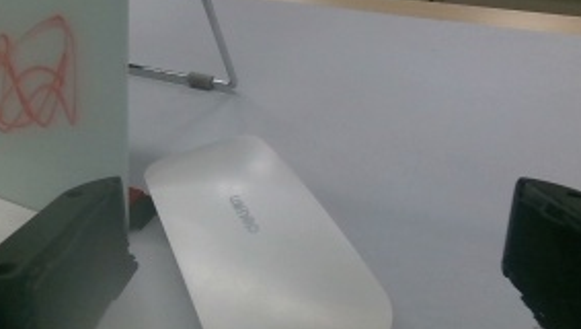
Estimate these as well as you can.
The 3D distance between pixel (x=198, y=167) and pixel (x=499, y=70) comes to 23.5 cm.
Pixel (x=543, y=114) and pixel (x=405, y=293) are 16.8 cm apart.
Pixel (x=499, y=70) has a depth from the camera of 32.2 cm.
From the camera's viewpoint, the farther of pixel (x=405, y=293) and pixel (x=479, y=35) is pixel (x=479, y=35).
